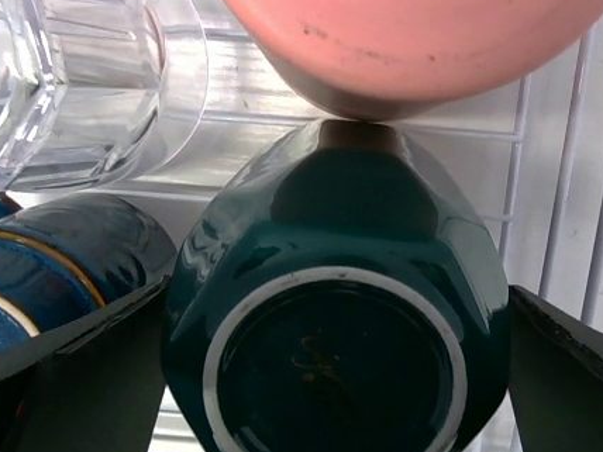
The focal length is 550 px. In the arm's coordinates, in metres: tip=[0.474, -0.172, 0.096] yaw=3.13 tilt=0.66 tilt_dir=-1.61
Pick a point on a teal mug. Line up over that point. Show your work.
Teal mug: at (334, 366)
Where the gripper would land: (338, 294)
Gap right in the picture ≈ 0.001 m
Gap up in the picture ≈ 0.005 m, ignoring height (the point only appears below the landing spot because of the viewpoint)
Picture right, in the arm's axes = (cos(yaw), sin(yaw)) = (cos(3.13), sin(3.13)) = (-1.000, 0.012)
Picture up, in the arm's axes = (-sin(yaw), cos(yaw)) = (-0.012, -1.000)
Move = gap right × picture right + gap up × picture up = 0.001 × (-1.000, 0.012) + 0.005 × (-0.012, -1.000) = (-0.001, -0.005) m
New position = tip + move = (0.474, -0.172) + (-0.001, -0.005) = (0.473, -0.177) m
Length of the move = √((-0.001)² + (-0.005)²) = 0.005 m
Lined up already (within 0.02 m)? 0.005 < 0.02, so yes
